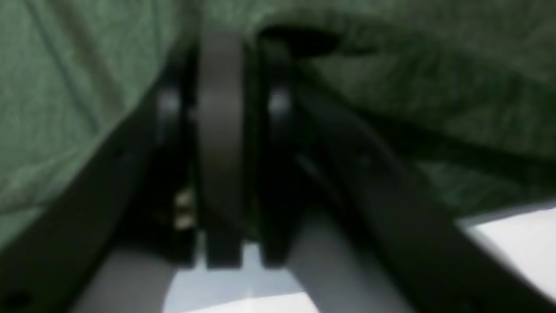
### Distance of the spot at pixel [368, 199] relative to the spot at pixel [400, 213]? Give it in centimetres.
0.5 cm.

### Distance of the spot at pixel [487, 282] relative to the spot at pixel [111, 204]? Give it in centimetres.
4.7 cm.

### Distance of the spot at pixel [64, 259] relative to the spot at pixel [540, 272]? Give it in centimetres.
11.9 cm.

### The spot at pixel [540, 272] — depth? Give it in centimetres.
14.2 cm.

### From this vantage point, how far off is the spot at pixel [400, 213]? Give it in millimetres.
73 mm.

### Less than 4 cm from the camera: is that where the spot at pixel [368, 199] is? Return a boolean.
False

